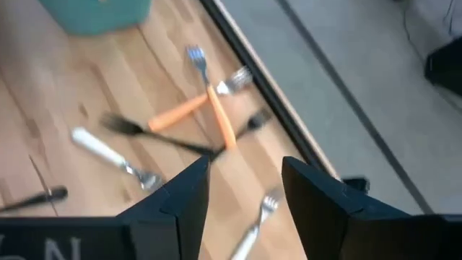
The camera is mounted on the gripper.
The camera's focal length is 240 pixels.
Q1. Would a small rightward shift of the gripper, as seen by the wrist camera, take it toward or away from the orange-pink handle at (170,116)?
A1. away from

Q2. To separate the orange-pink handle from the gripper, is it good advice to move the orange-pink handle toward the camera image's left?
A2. yes

